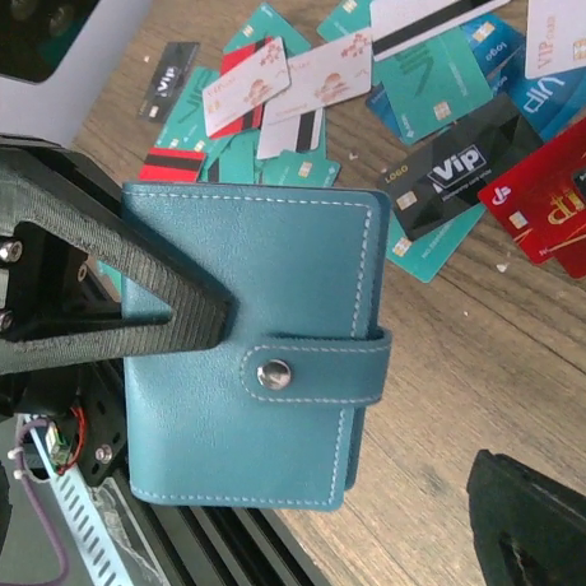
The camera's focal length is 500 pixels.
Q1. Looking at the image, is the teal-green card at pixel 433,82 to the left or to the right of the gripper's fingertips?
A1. Right.

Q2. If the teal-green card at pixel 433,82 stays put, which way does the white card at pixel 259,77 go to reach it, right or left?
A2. Right.

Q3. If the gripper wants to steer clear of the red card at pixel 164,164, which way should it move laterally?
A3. Right.

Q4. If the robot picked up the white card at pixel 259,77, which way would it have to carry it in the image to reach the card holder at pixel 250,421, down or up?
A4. Down.

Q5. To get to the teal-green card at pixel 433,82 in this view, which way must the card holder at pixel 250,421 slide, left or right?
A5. Right.

